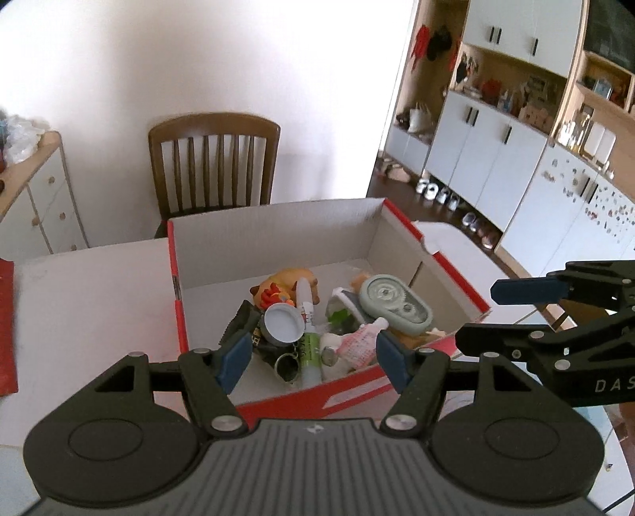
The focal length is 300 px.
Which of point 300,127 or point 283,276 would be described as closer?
point 283,276

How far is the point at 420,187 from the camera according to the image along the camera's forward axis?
95.37 inches

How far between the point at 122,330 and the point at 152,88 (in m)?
0.816

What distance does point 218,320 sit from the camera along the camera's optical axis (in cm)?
32.2

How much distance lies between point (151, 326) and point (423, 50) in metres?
3.079

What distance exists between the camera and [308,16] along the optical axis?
0.732m

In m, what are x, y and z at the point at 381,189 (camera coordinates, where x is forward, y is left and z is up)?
(2.393, -0.563, 0.626)

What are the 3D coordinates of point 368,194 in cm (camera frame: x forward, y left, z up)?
(230.4, -43.6, 56.3)

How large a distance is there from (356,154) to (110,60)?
1.030 m

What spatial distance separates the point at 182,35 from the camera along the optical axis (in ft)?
2.081

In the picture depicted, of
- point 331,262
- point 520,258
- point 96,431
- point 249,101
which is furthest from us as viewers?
point 520,258

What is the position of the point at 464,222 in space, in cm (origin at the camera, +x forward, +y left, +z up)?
(217.0, -122.2, 34.6)

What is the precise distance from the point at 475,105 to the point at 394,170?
97.3 cm

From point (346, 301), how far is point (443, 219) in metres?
2.186

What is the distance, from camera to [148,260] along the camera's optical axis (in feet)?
1.217

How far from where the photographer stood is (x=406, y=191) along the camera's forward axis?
2.442m

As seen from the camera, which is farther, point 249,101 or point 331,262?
point 249,101

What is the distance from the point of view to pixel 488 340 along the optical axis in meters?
0.125

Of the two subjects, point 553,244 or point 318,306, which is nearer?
point 318,306

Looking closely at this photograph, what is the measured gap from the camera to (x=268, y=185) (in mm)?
1033

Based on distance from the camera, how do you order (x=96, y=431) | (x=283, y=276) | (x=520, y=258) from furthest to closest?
(x=520, y=258) → (x=283, y=276) → (x=96, y=431)

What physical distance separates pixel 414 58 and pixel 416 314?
2.933 meters

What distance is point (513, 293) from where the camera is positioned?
0.167m
